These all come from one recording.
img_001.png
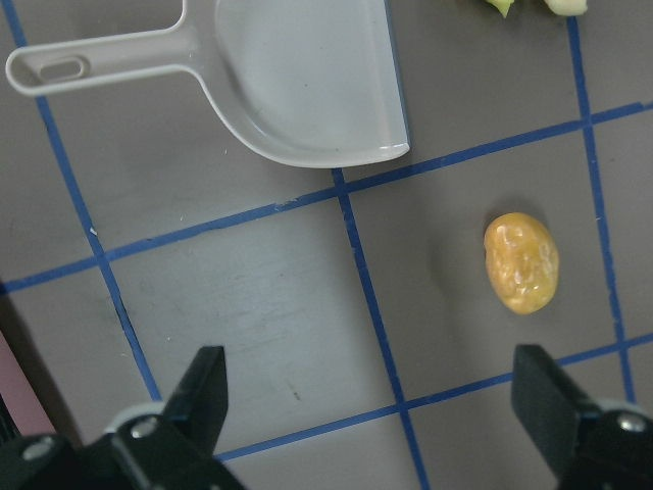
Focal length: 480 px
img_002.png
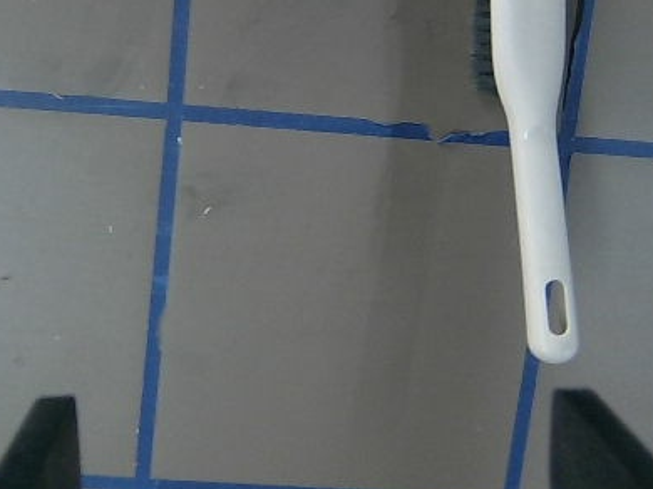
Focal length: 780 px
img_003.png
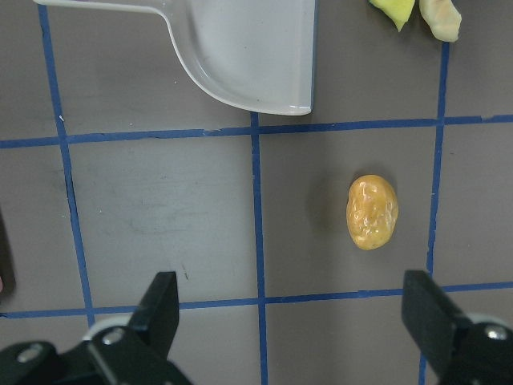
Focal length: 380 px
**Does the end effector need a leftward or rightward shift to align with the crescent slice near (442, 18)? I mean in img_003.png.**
right

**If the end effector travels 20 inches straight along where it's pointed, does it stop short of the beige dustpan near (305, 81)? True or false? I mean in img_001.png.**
false

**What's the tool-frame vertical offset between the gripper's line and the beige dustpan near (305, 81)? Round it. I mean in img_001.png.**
up: 5 inches

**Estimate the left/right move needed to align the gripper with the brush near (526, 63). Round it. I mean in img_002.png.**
right: 5 inches

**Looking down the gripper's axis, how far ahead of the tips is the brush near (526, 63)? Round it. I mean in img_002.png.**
10 inches

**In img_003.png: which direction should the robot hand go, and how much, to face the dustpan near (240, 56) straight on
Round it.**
left: 2 inches, then up: 5 inches

